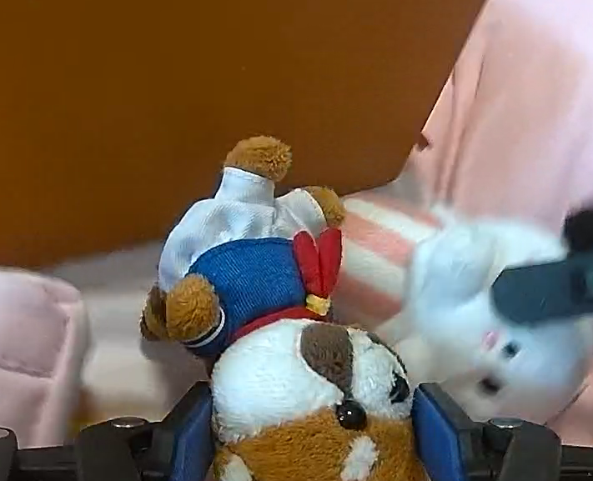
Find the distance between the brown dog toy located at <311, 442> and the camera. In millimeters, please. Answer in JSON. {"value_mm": 116}
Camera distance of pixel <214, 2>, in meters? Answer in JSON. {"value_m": 0.173}
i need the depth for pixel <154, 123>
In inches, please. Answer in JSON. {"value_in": 7.8}
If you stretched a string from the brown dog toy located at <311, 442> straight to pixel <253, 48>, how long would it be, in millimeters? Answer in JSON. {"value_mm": 131}
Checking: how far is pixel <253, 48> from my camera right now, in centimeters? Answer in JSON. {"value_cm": 19.5}
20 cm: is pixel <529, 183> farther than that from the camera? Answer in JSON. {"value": true}
